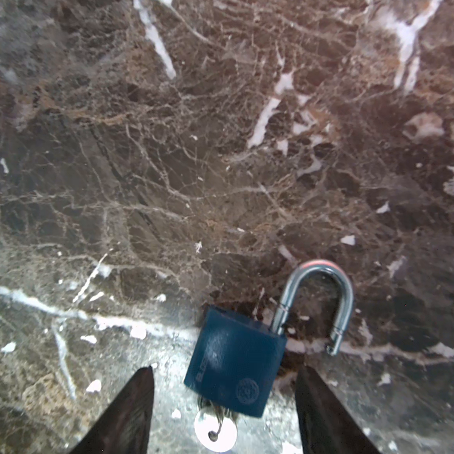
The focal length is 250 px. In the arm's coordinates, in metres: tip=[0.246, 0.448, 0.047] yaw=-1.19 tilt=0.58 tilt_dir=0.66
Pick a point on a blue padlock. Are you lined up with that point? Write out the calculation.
Blue padlock: at (237, 358)
Going straight down, the gripper lands at: (226, 363)
Offset right in the image ≈ 0.004 m
Offset up in the image ≈ 0.003 m
Image right, in the arm's axes = (cos(yaw), sin(yaw)) = (cos(-1.19), sin(-1.19)) = (0.372, -0.928)
Image up, in the arm's axes = (-sin(yaw), cos(yaw)) = (0.928, 0.372)
Move = offset right × image right + offset up × image up = 0.004 × (0.372, -0.928) + 0.003 × (0.928, 0.372) = (0.004, -0.003) m
Goal = tip + move = (0.246, 0.448) + (0.004, -0.003) = (0.250, 0.445) m
Distance to move = √(0.004² + (-0.003)²) = 0.005 m
Lined up (within 0.02 m)? 0.005 < 0.02, so yes
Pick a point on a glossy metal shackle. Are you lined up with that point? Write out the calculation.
Glossy metal shackle: at (312, 267)
Going straight down, the gripper lands at: (226, 363)
Offset right in the image ≈ 0.039 m
Offset up in the image ≈ 0.038 m
Image right, in the arm's axes = (cos(yaw), sin(yaw)) = (cos(-1.19), sin(-1.19)) = (0.372, -0.928)
Image up, in the arm's axes = (-sin(yaw), cos(yaw)) = (0.928, 0.372)
Move = offset right × image right + offset up × image up = 0.039 × (0.372, -0.928) + 0.038 × (0.928, 0.372) = (0.050, -0.022) m
Goal = tip + move = (0.246, 0.448) + (0.050, -0.022) = (0.296, 0.426) m
Distance to move = √(0.050² + (-0.022)²) = 0.055 m
Lined up (within 0.02 m)? 0.055 ≥ 0.02, so no
